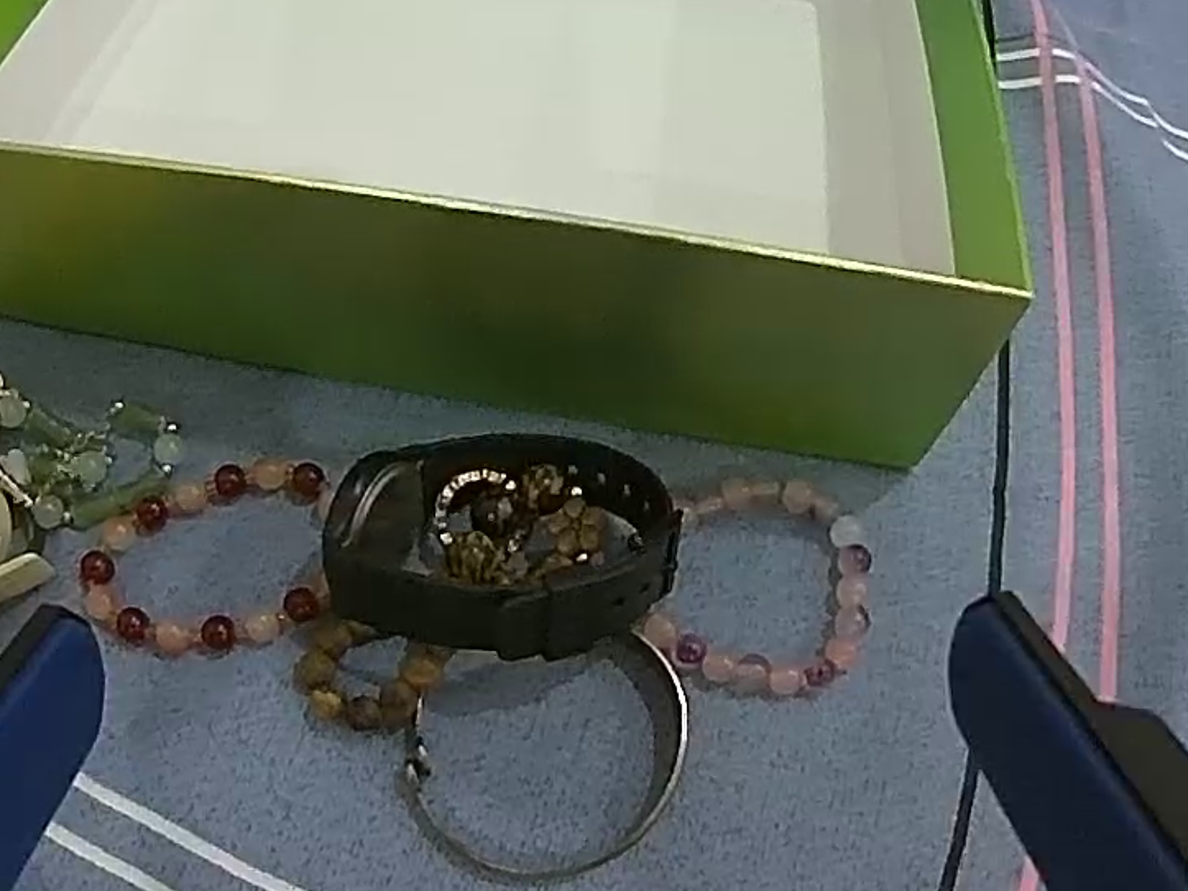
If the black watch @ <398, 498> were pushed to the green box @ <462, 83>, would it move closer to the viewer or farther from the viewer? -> farther
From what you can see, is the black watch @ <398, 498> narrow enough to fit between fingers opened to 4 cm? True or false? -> False.
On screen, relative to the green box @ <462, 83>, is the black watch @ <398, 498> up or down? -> down
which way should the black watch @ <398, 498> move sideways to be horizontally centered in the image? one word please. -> right
